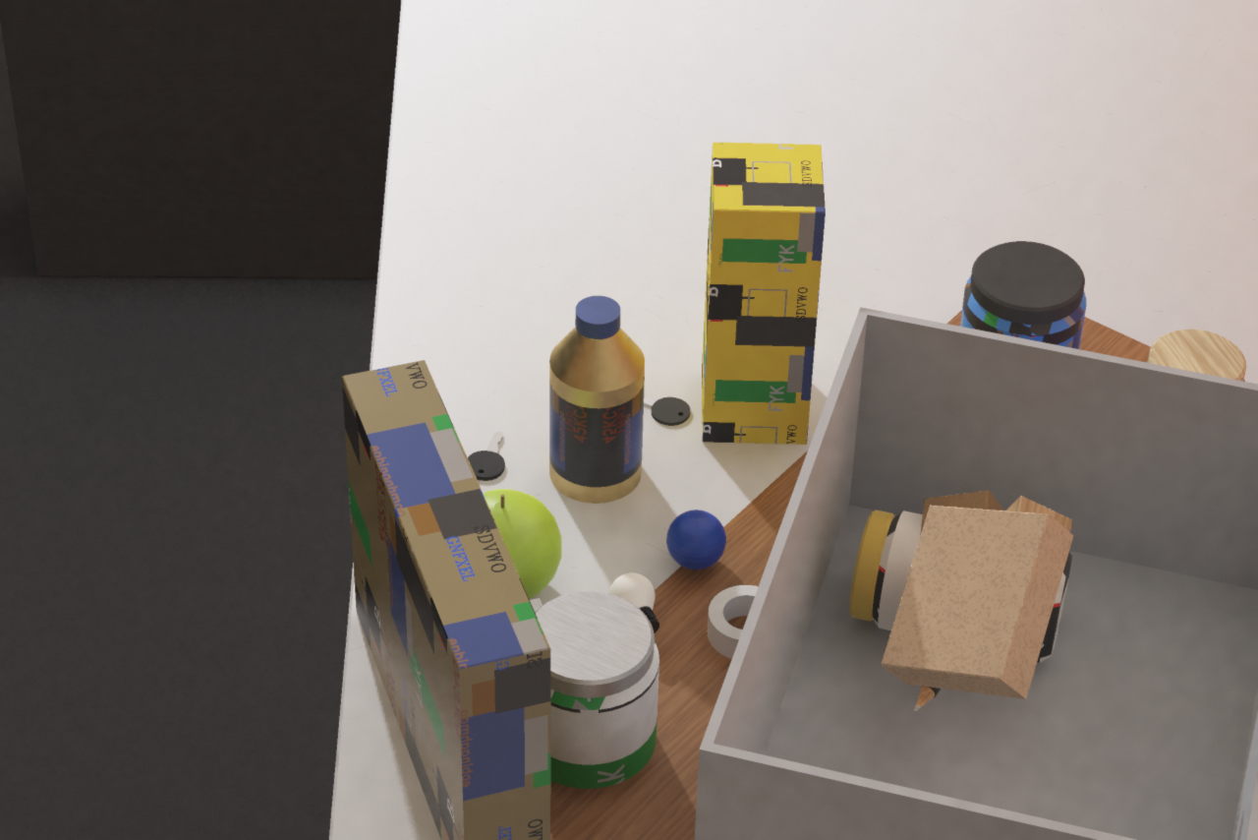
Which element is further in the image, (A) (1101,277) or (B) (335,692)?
(B) (335,692)

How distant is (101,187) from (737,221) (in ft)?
4.639

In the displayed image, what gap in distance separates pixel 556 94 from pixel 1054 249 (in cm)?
51.5

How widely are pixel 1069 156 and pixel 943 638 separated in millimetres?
688

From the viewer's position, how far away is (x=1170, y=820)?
68.43 inches

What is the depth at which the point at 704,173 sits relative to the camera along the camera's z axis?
2.234 meters

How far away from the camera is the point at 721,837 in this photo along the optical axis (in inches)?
62.69

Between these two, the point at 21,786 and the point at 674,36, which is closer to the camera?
the point at 674,36

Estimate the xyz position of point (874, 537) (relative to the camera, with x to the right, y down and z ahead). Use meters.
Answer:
(0.156, 0.075, 1.816)

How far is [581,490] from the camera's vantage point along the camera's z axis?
1941 millimetres

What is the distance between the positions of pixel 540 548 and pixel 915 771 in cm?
27.9

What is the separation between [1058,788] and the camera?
1.756m

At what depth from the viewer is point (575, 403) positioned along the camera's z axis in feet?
6.206

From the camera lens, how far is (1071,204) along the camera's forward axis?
2214 mm

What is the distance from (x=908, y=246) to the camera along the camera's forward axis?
7.117ft

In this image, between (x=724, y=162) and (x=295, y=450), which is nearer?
(x=724, y=162)

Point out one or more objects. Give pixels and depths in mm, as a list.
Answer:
- jar (600, 689): 1692 mm
- box (762, 291): 1906 mm

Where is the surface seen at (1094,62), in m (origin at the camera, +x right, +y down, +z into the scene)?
(0.385, -0.296, 2.361)
